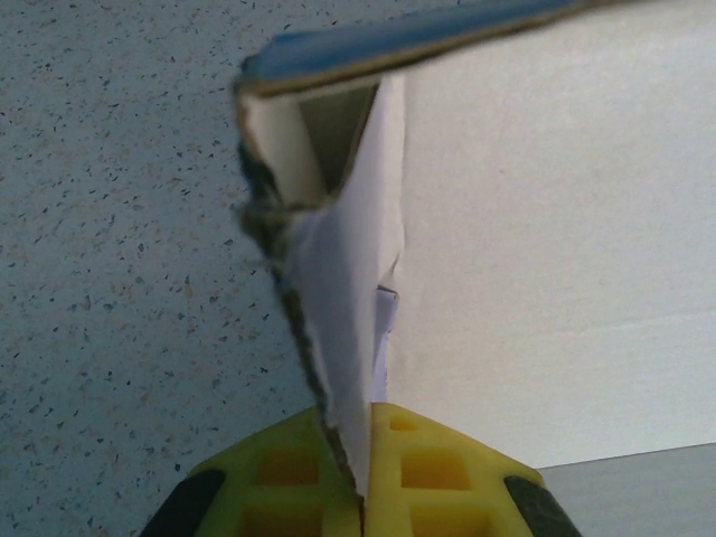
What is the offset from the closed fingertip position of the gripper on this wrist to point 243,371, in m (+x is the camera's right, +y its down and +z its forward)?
(-0.041, 0.002, 0.059)

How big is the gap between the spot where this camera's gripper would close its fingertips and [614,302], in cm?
6.2

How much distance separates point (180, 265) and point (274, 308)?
43 millimetres

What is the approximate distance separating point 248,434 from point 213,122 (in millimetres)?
135

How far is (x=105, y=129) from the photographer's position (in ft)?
0.66

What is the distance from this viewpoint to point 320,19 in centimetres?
21.6

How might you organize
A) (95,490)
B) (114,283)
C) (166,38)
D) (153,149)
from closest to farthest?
(95,490)
(114,283)
(153,149)
(166,38)

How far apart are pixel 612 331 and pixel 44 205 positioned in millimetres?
217

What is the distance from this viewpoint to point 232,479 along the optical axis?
6.1cm

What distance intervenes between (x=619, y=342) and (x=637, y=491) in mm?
63

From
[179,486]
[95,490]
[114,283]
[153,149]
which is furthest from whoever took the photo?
[153,149]

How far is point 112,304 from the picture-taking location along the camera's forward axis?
6.54 inches

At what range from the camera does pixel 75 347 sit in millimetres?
161

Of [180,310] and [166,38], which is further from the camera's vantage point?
[166,38]

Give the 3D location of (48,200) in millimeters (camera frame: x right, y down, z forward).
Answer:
(-134, -29, 187)

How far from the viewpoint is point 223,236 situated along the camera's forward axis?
17.4 centimetres

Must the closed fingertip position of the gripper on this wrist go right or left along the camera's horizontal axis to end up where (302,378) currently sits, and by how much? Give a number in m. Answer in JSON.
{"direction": "left", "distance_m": 0.020}

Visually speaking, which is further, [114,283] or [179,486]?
[114,283]

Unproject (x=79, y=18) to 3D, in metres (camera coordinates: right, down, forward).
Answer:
(-0.150, -0.134, 0.232)

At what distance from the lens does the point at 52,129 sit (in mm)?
203

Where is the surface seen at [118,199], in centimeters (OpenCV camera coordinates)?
(-10.2, -2.9, 18.5)

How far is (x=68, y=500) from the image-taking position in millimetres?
141

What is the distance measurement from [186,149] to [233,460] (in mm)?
160

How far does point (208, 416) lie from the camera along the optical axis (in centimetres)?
14.7

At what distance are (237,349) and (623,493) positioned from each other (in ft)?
0.43

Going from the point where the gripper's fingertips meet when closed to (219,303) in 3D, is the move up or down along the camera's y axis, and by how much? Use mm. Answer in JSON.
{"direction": "up", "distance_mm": 21}

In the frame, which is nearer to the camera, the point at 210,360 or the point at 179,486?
the point at 179,486
